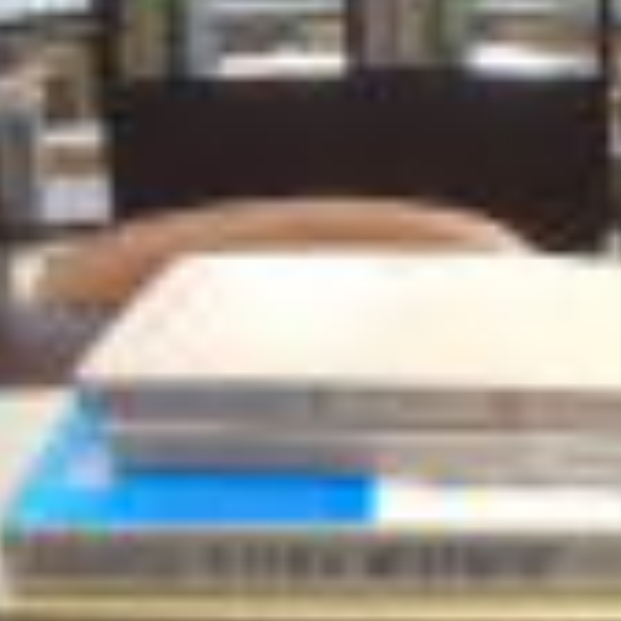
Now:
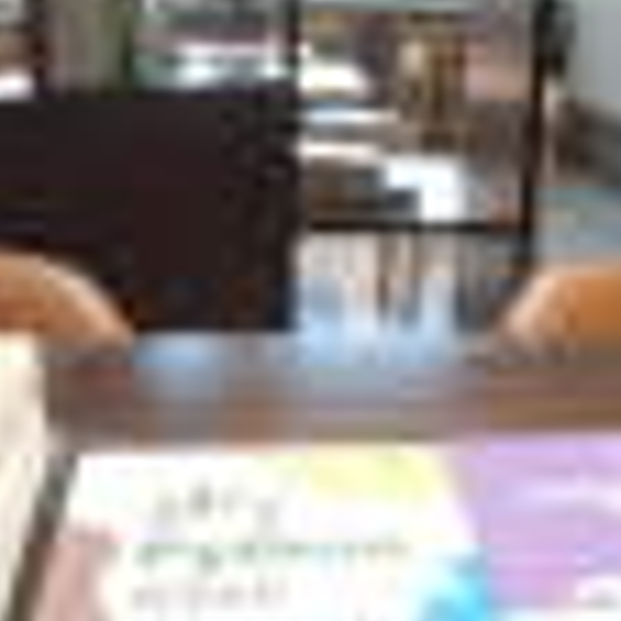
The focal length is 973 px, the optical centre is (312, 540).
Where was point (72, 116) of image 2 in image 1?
[388, 94]
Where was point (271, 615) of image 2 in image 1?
out of view
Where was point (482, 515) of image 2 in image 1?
out of view
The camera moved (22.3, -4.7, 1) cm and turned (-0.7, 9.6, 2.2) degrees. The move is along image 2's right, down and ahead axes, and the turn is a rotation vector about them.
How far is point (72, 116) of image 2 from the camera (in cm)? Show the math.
Match in image 1: (388, 94)
Lens distortion: too large to triangulate
Depth by eye ≈ 132.6 cm
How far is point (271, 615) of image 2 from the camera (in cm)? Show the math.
Match in image 1: out of view, so can't triangulate
Depth by eye ≈ 40.1 cm
